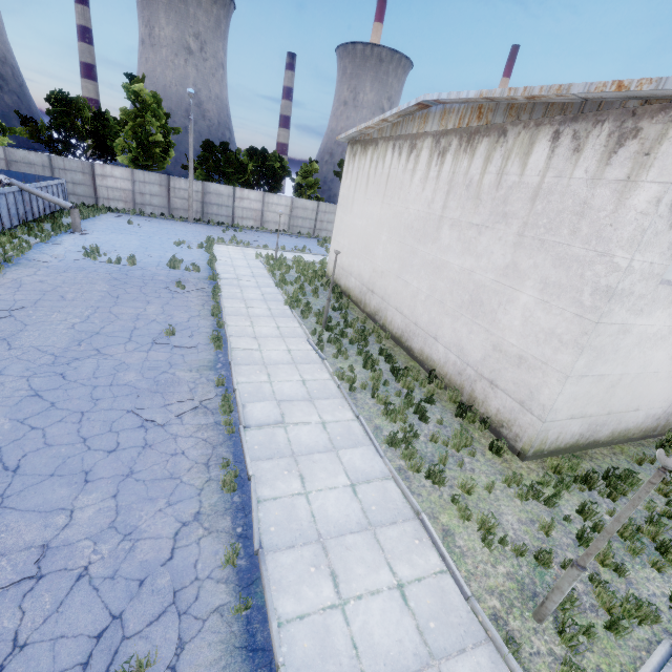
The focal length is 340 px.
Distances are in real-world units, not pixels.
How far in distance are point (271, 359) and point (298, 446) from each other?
406 cm

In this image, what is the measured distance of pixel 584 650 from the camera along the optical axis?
4.75 metres

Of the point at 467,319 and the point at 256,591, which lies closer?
the point at 256,591

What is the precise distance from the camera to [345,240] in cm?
1930

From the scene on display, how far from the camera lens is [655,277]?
7152 mm

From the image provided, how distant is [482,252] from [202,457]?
9257mm

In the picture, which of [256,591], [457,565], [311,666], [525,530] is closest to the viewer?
[311,666]

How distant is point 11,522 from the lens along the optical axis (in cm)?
521

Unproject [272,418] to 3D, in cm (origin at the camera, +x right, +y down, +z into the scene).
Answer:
(-160, 207, 844)

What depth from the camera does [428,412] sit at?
1005 cm

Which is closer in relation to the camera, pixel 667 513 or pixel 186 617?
pixel 186 617

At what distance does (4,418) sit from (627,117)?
14078mm

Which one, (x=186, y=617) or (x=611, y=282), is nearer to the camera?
(x=186, y=617)

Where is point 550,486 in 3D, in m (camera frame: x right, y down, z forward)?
(5.16, 3.62, 8.08)

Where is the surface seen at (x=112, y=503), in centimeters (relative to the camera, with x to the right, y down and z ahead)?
(-383, 288, 577)

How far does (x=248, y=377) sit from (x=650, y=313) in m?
10.2

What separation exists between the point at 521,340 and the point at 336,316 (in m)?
8.74

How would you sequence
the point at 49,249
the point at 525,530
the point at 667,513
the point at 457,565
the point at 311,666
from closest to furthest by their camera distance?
the point at 311,666 → the point at 457,565 → the point at 525,530 → the point at 667,513 → the point at 49,249

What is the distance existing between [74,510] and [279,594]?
3.66 m

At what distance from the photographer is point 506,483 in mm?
7871

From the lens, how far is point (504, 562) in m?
6.08

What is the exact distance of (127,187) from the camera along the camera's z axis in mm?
30125

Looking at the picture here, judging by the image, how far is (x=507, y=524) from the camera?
6.85m
